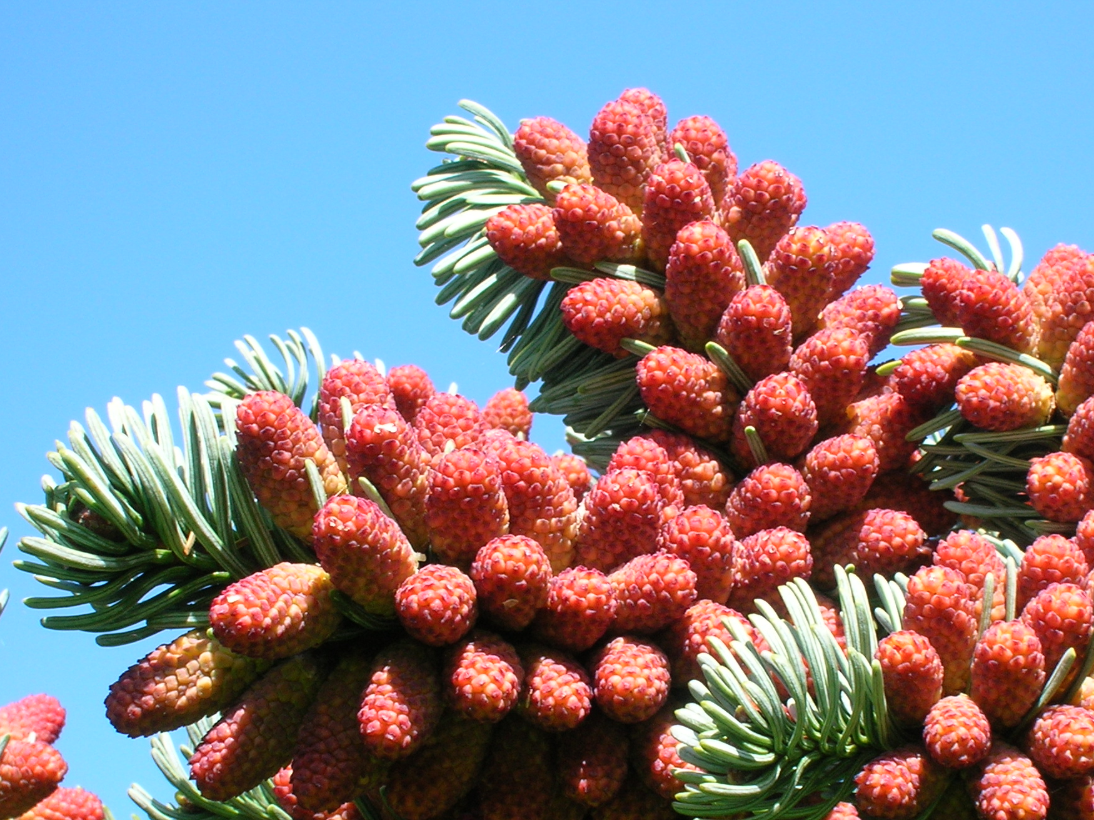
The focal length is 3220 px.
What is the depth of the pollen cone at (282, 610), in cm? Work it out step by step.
Opposite edges: (208, 612), (340, 612)
Physical span ≈ 1.8 cm
Span in the image = 340 - 208 = 132 px
Depth = focal length × physical span / span in the image = 3220 × 1.8 / 132 = 43.9 cm
